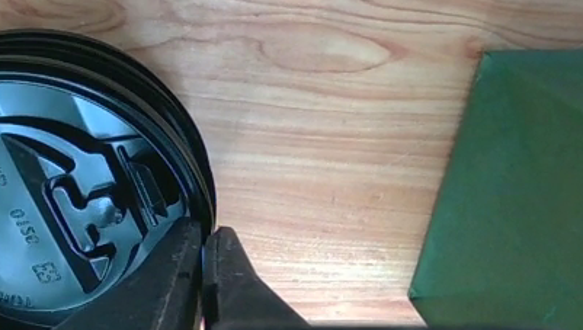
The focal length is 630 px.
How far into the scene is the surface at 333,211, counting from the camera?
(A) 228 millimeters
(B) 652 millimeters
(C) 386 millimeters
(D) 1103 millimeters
(A)
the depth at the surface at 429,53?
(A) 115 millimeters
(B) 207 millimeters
(B)
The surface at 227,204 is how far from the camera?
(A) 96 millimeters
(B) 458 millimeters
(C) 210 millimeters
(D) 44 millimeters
(C)
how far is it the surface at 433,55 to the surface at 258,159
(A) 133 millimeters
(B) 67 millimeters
(B)
